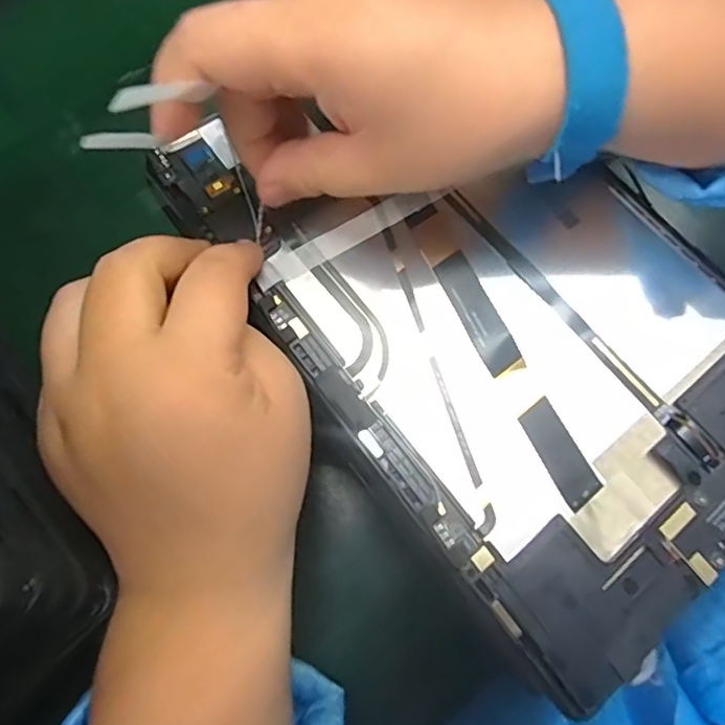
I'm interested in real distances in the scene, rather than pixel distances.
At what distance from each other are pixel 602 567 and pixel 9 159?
41.1cm

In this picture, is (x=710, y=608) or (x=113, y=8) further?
(x=113, y=8)

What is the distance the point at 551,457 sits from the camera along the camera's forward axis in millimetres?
206

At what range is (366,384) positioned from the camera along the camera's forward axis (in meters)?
0.208

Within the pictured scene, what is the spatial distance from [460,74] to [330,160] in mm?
51

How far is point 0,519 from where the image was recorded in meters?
0.189

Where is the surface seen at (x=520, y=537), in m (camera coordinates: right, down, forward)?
(0.049, 0.053, 0.197)

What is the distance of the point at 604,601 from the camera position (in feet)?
0.628

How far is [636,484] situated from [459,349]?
0.233 ft

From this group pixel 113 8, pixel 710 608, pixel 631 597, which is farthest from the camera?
pixel 113 8

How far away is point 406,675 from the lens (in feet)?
1.098

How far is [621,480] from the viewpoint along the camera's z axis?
20.4cm

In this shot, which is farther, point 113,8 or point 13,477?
point 113,8

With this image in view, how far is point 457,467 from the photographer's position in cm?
20.3

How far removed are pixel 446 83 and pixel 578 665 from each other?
0.167m

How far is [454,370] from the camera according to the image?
213mm

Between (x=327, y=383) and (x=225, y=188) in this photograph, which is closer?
(x=327, y=383)

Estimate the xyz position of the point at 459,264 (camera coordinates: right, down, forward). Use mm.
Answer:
(36, -37, 223)

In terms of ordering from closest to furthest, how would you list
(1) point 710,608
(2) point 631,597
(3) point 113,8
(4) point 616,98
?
(4) point 616,98, (2) point 631,597, (1) point 710,608, (3) point 113,8

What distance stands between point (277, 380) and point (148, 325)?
0.044m

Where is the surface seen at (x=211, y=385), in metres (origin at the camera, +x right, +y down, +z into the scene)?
(-0.040, 0.005, 0.167)

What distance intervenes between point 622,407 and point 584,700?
0.087 m

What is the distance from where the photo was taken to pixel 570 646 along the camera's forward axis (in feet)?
0.616
